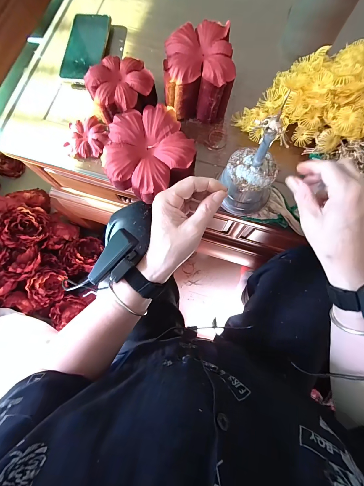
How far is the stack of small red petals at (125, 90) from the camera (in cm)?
39.4
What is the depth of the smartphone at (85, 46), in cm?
44.6
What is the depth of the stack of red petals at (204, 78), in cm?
38.4
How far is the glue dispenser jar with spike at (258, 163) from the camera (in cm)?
30.5
